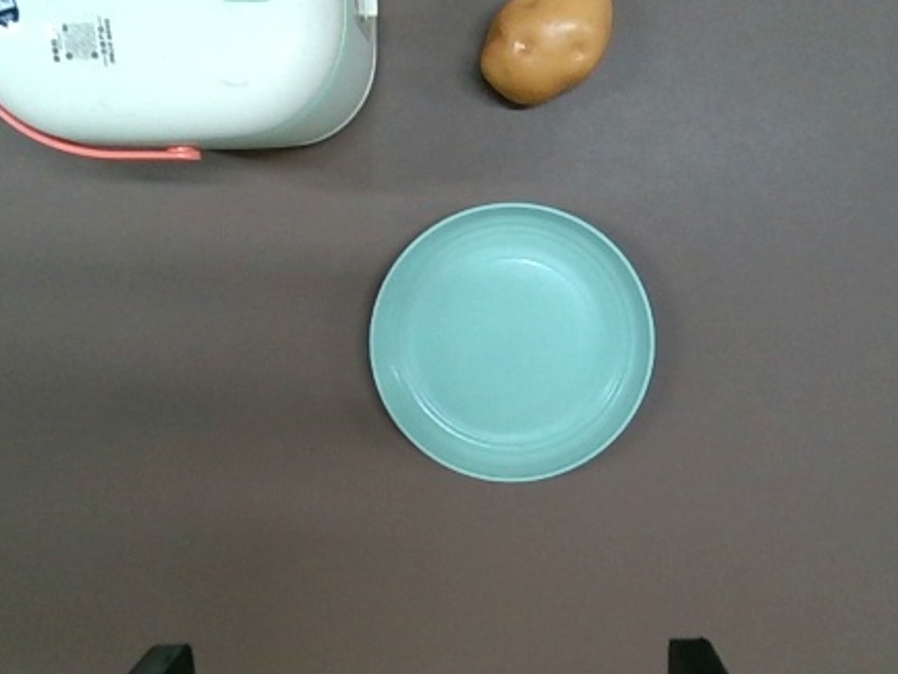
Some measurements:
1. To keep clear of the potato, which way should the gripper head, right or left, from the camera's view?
left
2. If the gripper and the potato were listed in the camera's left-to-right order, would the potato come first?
no
